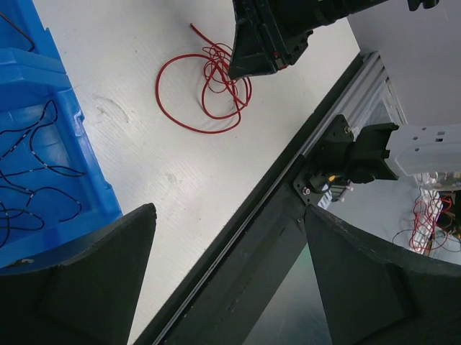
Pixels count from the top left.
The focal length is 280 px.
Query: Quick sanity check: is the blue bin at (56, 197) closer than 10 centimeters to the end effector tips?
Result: no
